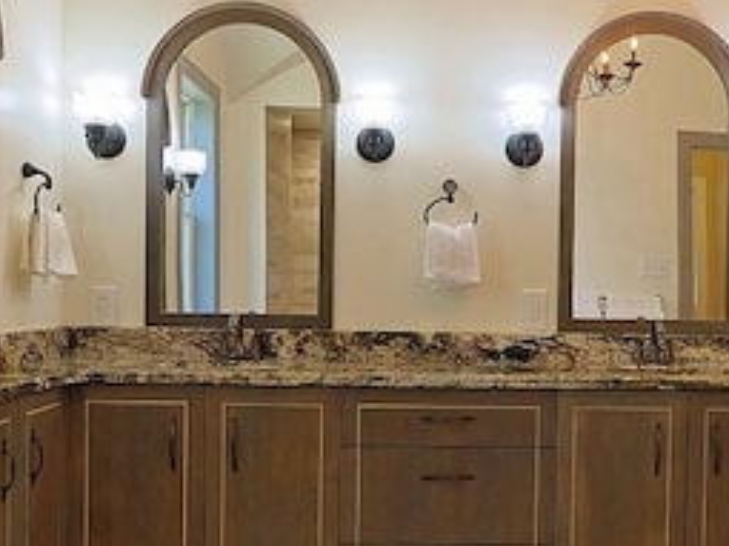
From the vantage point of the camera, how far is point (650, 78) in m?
3.87

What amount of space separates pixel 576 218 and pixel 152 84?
5.28 feet

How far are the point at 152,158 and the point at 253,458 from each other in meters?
1.25

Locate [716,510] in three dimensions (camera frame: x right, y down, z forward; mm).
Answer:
(1109, 749, 3277)

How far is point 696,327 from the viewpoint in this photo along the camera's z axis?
382 centimetres

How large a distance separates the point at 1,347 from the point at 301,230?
3.57 feet

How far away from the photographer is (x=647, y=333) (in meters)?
3.82

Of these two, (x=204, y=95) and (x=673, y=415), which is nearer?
(x=673, y=415)

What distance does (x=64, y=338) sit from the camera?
13.0 feet

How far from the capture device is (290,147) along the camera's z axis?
3.94 meters

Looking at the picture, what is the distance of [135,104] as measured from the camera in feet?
13.2

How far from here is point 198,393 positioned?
338 cm

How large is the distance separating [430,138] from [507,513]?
1.39m

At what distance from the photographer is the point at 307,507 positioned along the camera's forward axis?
132 inches

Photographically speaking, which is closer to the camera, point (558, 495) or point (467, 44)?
point (558, 495)

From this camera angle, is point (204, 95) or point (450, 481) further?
point (204, 95)

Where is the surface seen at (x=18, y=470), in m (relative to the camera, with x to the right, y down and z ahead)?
(-0.93, 0.54, 2.99)

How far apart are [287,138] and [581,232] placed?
1.12 meters

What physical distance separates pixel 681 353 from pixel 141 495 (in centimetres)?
193

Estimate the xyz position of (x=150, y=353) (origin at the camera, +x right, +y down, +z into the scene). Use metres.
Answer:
(-0.77, 0.29, 3.95)

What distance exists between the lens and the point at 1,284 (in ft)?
11.6
